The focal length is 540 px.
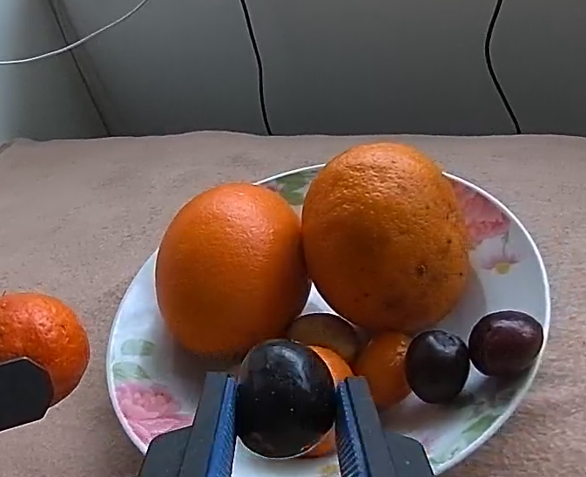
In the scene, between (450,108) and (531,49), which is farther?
(450,108)

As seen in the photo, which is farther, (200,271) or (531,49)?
(531,49)

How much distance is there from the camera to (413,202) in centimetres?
18.2

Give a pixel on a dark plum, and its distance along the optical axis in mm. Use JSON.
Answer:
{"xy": [286, 409], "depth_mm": 114}

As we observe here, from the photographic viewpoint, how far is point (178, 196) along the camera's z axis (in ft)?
1.157

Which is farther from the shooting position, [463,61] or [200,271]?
[463,61]

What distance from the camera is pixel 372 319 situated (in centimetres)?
19.3

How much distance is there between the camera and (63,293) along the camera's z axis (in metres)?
0.305

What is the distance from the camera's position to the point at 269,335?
0.664 feet

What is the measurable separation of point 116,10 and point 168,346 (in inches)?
18.09

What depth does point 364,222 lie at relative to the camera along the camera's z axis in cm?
18.1

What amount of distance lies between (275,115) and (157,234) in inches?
10.00

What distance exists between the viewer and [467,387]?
173 mm

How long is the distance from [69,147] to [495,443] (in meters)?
0.445

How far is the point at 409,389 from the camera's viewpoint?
0.187 meters

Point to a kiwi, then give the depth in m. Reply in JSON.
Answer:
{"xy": [325, 330], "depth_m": 0.199}

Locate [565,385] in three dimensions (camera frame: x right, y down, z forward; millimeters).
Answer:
(105, 55, 182)

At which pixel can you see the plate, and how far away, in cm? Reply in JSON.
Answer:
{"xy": [525, 263], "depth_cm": 19.7}

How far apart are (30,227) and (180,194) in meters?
0.133

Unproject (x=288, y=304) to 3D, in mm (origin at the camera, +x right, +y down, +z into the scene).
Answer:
(-2, 25, 204)
